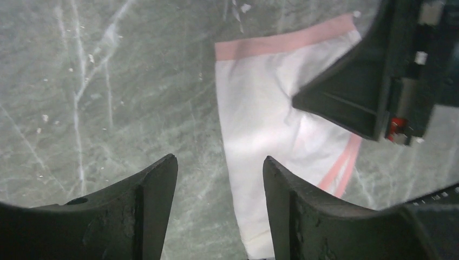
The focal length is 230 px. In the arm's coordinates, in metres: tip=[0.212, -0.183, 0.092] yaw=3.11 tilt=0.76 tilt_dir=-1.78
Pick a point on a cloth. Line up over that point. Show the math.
Cloth: pixel (265, 65)
Spot straight below the gripper: (209, 137)
Offset right in the image: about 0.054 m
Offset up in the image: about 0.070 m
Image right, in the arm's axes = (cos(yaw), sin(yaw)) = (cos(3.11), sin(3.11)) = (-1.000, 0.032)
Image up, in the arm's axes = (-sin(yaw), cos(yaw)) = (-0.032, -1.000)
Move = offset right * image right + offset up * image up = 0.054 * (-1.000, 0.032) + 0.070 * (-0.032, -1.000) = (-0.056, -0.068) m
Target = tip + move = (0.212, -0.183) + (-0.056, -0.068) = (0.156, -0.251) m
Distance to move = sqrt((-0.056)^2 + (-0.068)^2) = 0.088 m
Lined up before moving (within 0.02 m)? 0.088 >= 0.02, so no
